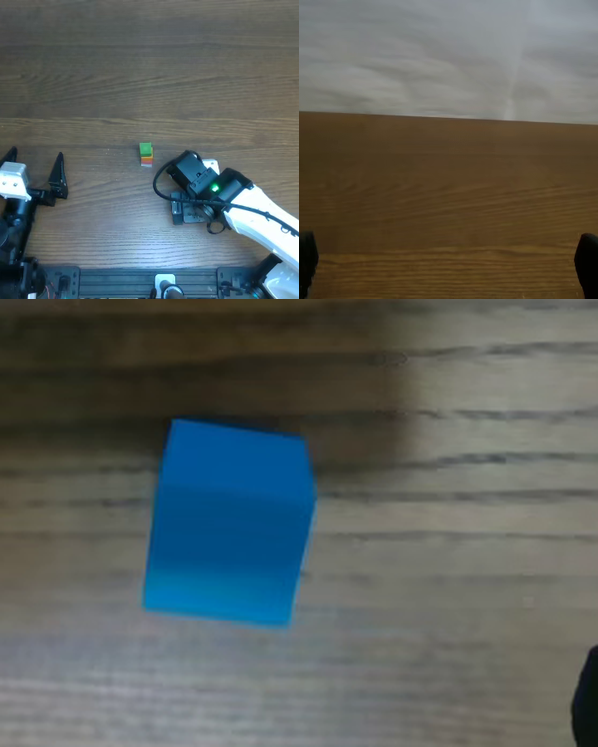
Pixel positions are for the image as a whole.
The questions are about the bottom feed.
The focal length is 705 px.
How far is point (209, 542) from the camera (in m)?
0.111
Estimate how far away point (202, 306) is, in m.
0.123
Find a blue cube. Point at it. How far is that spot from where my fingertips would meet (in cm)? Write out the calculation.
Where the fingertips would meet: pixel (230, 680), depth: about 9.9 cm
Blue cube: pixel (230, 524), depth: about 11.1 cm
Ahead = object depth - fingertip depth = 11.1 - 9.9 = 1.2 cm
Right of the fingertips: about 0.0 cm
Down from the fingertips: about -2.1 cm
Straight-line distance = sqrt(ahead^2 + right^2 + down^2) = sqrt(1.2^2 + 0.0^2 + (-2.1)^2) = 2.4 cm
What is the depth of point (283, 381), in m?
0.129
